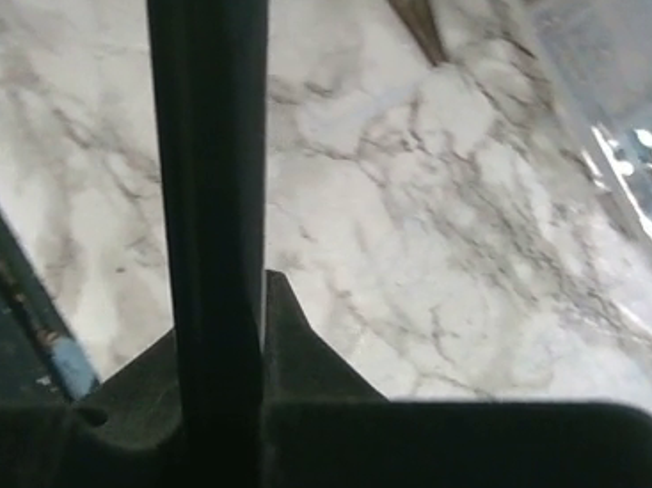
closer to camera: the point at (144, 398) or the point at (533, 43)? Comparing how far the point at (144, 398) and the point at (533, 43) are from the camera, the nearer is the point at (144, 398).
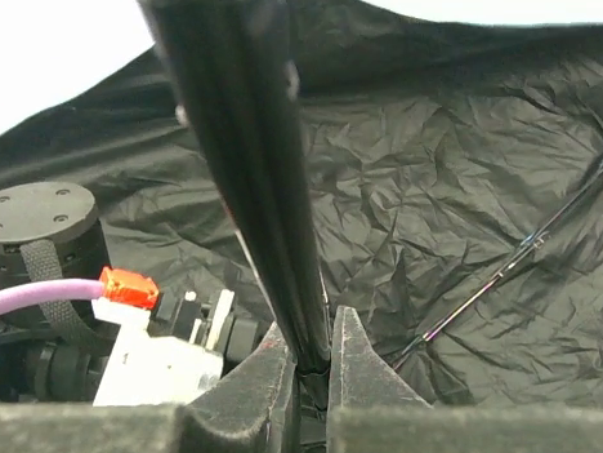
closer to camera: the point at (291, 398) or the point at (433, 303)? Comparing how far the point at (291, 398) and the point at (433, 303) are from the camera, the nearer is the point at (291, 398).
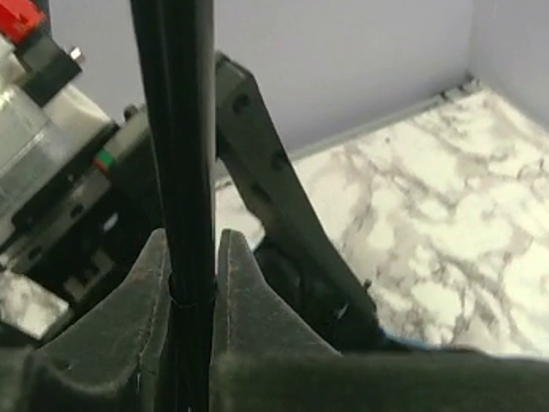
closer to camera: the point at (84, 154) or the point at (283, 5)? Comparing how far the point at (84, 154) and the point at (283, 5) are from the camera, the nearer is the point at (84, 154).
